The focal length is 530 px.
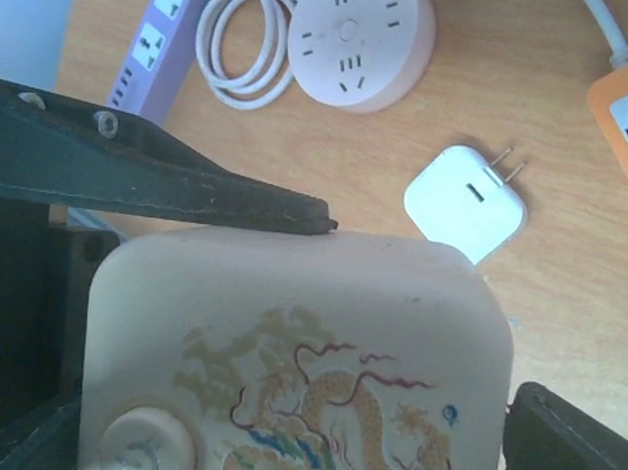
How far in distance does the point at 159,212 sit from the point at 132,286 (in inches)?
1.02

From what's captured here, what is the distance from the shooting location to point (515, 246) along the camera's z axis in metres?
0.32

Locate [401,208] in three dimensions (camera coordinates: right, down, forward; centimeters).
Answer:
(5.9, -1.8, 35.7)

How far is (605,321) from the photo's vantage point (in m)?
0.29

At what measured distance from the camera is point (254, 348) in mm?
67

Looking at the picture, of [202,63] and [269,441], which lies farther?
[202,63]

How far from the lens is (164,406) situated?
69 mm

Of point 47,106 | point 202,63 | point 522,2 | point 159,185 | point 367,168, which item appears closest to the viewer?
point 159,185

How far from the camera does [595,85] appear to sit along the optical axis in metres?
0.26

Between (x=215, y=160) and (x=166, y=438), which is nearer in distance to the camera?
(x=166, y=438)

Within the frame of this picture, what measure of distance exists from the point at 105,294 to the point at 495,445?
0.06 metres

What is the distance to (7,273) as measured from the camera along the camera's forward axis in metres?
0.12

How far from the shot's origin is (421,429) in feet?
0.22

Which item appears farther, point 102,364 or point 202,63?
point 202,63

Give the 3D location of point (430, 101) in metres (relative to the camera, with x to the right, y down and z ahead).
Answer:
(0.076, -0.087, 0.344)

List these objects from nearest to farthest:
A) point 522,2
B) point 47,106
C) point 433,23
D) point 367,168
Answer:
point 47,106 < point 522,2 < point 433,23 < point 367,168

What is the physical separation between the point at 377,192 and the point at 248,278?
306 mm

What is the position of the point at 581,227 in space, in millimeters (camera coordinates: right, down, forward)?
(149, -4, 295)

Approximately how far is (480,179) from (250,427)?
27.2 cm

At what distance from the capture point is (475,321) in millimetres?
67

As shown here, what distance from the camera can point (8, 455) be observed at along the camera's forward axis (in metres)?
0.07

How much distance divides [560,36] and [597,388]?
19.9 centimetres

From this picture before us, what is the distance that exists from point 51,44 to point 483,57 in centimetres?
53.8
